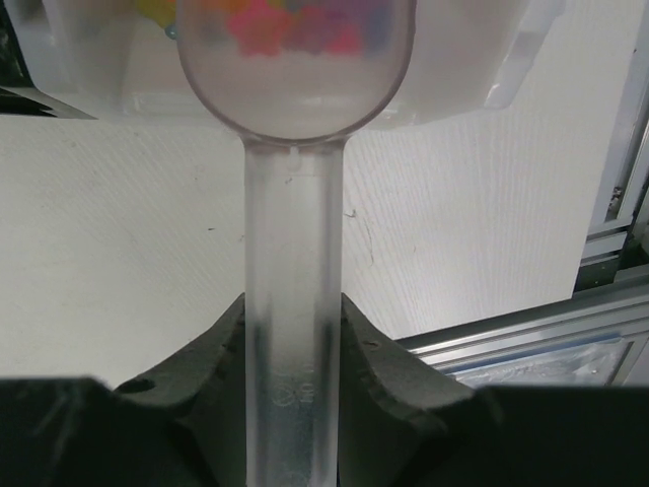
**How far does the camera sit from the aluminium rail located at (557,325) in mm? No need to be exact. Number only.**
393

**How far off is pixel (404,155) from whoever took this picture in mm? No need to be exact. Number only.**
228

**Find the depth of pixel (350,38). [mm] No need to be exact. Number only.**
102

**Pixel (267,458) and pixel (106,213): which is further from the camera?**
pixel (106,213)

